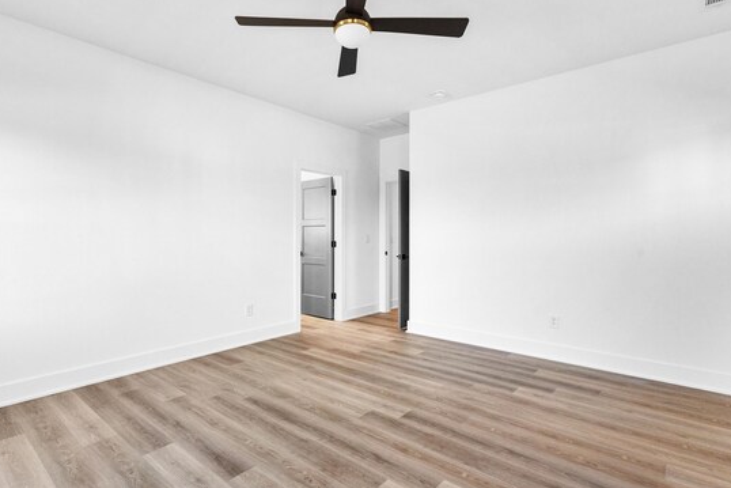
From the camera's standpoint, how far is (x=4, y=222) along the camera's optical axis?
2.63 metres

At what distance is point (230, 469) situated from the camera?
202cm

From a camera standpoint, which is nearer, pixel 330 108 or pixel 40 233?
pixel 40 233

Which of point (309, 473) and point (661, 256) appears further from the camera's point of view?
point (661, 256)

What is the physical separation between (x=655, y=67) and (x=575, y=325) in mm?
2385

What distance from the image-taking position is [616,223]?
3.73 m

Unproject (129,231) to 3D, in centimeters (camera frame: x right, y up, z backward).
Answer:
(-212, 11, -334)

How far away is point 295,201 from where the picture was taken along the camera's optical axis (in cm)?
489

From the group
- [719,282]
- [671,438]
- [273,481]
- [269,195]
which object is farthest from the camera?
[269,195]

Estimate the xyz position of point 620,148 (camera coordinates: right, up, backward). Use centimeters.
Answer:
(228, 86, -370)

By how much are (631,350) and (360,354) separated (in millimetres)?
2457

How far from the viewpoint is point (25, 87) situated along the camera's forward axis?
272cm

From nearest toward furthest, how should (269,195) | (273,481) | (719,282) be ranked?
(273,481)
(719,282)
(269,195)

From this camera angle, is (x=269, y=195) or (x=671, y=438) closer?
(x=671, y=438)

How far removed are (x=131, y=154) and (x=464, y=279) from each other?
3688mm

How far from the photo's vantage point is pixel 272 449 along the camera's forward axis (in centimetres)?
224

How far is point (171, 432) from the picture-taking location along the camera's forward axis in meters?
2.37

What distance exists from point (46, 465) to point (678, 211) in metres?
4.78

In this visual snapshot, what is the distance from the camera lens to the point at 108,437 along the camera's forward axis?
2.29 m

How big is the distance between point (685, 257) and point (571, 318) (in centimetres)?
104

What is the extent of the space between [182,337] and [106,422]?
4.30ft

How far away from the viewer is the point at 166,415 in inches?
102

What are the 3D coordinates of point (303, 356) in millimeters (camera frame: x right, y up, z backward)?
(-650, -1153, -3976)
